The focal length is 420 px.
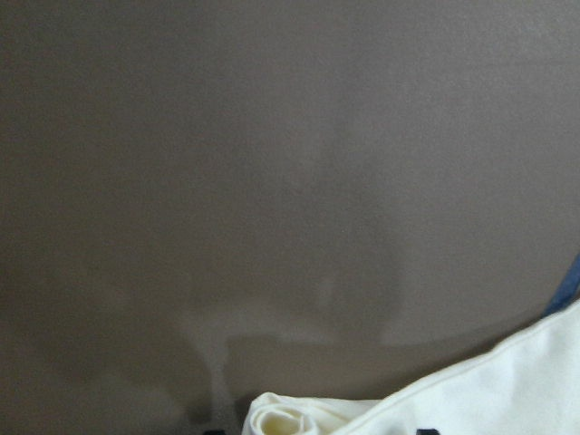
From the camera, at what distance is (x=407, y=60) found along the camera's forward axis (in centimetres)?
16.7

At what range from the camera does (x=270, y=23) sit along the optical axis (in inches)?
6.24

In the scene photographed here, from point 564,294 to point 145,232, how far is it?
0.180 m

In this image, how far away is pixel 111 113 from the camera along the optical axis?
0.150 metres

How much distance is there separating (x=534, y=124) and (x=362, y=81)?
7.8 centimetres

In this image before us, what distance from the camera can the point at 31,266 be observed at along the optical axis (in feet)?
0.482

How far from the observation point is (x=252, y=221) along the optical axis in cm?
16.0

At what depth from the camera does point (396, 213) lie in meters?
0.170

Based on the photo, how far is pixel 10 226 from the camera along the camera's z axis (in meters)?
0.145

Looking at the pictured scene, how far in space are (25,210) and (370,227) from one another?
126 mm

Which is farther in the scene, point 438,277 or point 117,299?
point 438,277

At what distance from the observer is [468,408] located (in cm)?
17.4

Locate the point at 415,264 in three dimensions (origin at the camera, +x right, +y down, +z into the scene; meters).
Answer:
(0.051, 0.018, 0.172)

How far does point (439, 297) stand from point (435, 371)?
0.032 m

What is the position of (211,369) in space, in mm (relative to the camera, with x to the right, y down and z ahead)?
(-30, 57, 160)

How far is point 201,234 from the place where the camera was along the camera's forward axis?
157 millimetres

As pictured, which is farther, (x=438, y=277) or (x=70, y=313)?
(x=438, y=277)

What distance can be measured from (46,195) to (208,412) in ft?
0.326

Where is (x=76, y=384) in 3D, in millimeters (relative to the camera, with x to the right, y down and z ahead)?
(-77, 59, 152)

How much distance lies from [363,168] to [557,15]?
108 millimetres

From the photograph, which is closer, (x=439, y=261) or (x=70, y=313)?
(x=70, y=313)
